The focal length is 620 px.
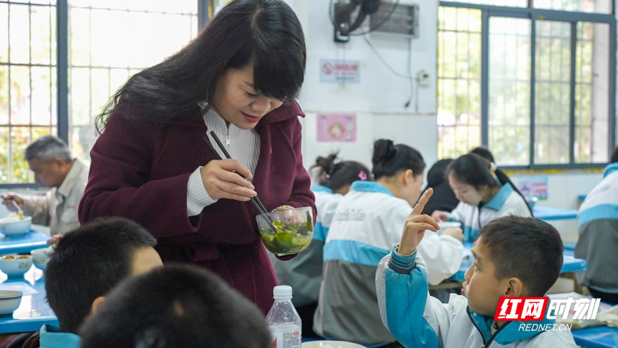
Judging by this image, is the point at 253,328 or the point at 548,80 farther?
the point at 548,80

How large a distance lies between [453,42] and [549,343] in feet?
16.2

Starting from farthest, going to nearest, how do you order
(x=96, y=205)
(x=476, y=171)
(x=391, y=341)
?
(x=476, y=171) > (x=391, y=341) > (x=96, y=205)

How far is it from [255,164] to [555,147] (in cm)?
582

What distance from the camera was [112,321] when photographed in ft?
2.00

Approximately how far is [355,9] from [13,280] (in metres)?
3.51

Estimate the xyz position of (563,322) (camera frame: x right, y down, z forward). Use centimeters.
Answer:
(86, 50, 210)

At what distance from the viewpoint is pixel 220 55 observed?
1.38 meters

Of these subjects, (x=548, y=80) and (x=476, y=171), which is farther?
(x=548, y=80)

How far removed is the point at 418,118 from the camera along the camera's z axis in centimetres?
567

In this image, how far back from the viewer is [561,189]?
6543 mm

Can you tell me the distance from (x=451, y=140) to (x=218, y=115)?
492cm

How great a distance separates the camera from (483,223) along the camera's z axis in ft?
12.2

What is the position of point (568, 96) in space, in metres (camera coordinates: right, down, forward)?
(2.80, -0.83, 6.70)

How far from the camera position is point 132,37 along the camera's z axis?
17.2 ft

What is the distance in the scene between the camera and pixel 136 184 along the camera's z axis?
56.2 inches

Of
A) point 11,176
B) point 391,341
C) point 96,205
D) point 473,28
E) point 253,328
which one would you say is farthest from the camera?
point 473,28

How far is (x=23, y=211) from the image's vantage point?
462 cm

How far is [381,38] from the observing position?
18.0 feet

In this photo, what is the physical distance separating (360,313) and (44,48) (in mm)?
3717

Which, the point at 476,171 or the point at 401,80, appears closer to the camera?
the point at 476,171

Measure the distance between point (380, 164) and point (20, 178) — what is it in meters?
3.40

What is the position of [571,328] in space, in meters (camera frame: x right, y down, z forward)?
(0.89, 0.52, 2.10)
